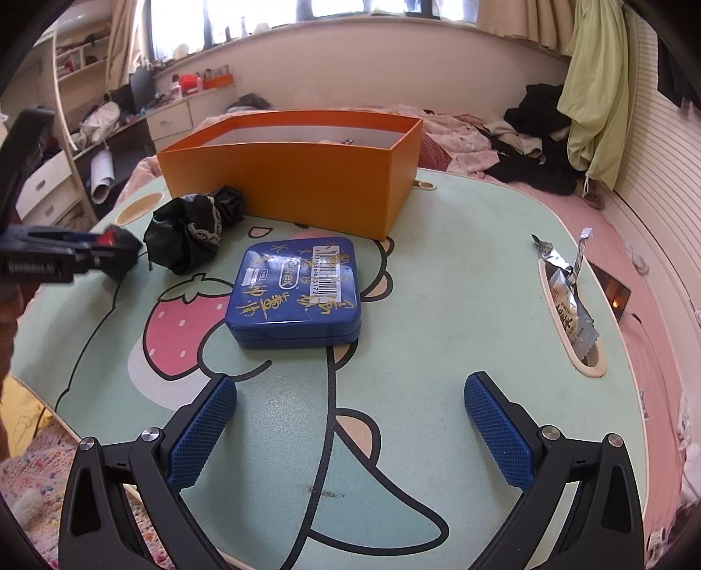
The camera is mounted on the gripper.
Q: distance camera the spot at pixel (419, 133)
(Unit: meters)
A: About 0.207 meters
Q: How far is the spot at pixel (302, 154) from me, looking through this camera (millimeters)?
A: About 155 millimeters
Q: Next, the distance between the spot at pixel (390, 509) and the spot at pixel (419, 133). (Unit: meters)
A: About 0.266 meters
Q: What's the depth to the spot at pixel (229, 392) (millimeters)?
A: About 102 millimeters
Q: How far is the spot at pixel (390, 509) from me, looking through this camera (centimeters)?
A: About 7.9 centimeters
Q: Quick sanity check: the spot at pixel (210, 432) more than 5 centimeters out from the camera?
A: Yes
